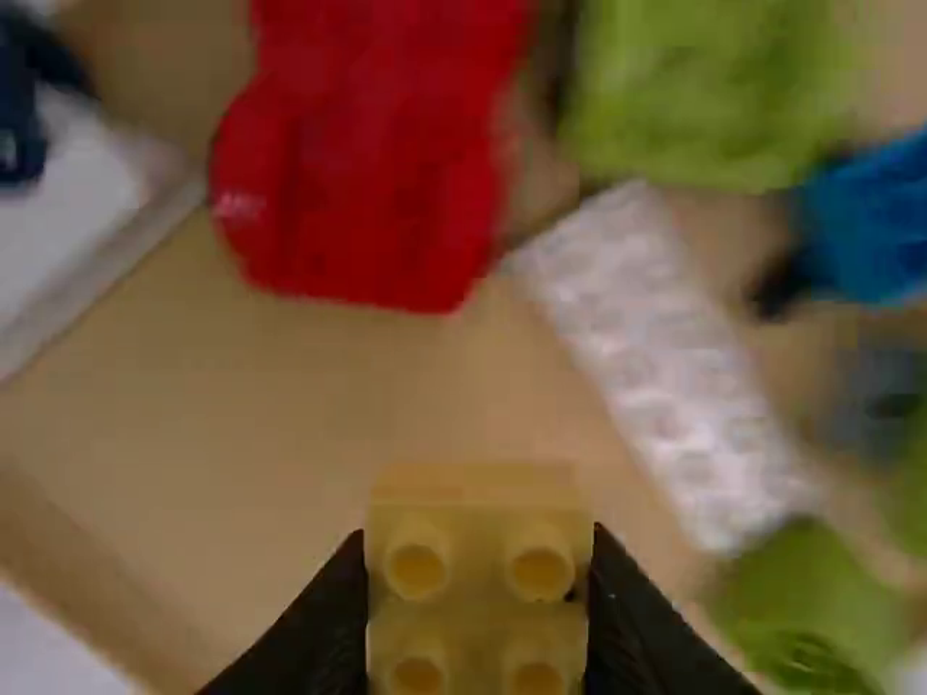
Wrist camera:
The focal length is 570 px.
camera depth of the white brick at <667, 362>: 14.9 cm
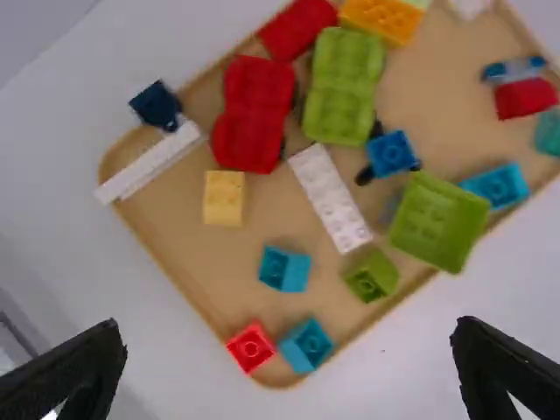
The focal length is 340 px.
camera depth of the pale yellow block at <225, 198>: 28.8 cm
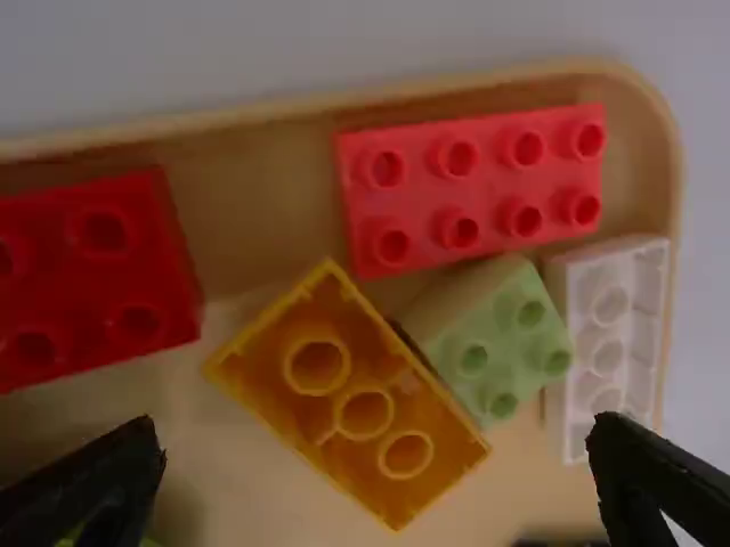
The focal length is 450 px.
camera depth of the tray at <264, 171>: 9.7 cm
